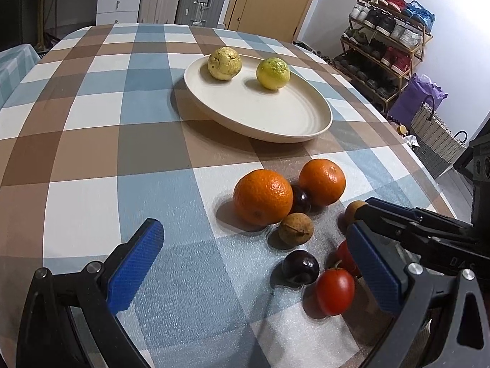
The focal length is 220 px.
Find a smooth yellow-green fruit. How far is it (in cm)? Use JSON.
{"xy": [273, 72], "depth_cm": 33.9}
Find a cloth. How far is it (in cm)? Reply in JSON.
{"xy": [100, 143], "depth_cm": 19.1}
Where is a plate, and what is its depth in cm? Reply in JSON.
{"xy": [291, 114], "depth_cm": 33.5}
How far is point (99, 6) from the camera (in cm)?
126.1
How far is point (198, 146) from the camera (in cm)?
23.5
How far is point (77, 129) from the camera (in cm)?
19.0
